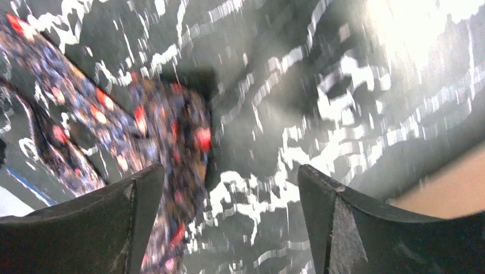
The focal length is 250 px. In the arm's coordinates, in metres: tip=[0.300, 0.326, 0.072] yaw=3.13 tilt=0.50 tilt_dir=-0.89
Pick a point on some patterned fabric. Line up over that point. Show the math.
Patterned fabric: at (162, 135)
Where the gripper would land: (254, 131)
Offset right in the image: about -0.051 m
Offset up in the image: about 0.010 m
Image right, in the arm's axes = (cos(yaw), sin(yaw)) = (cos(3.13), sin(3.13)) = (-1.000, 0.012)
Image up, in the arm's axes = (-sin(yaw), cos(yaw)) = (-0.012, -1.000)
Move = offset right * image right + offset up * image up = -0.051 * (-1.000, 0.012) + 0.010 * (-0.012, -1.000) = (0.051, -0.011) m
Goal = tip + move = (0.300, 0.326) + (0.051, -0.011) = (0.351, 0.315) m
Distance to move = sqrt(0.051^2 + (-0.011)^2) = 0.052 m
Lined up before the move (within 0.02 m)? 0.052 >= 0.02, so no
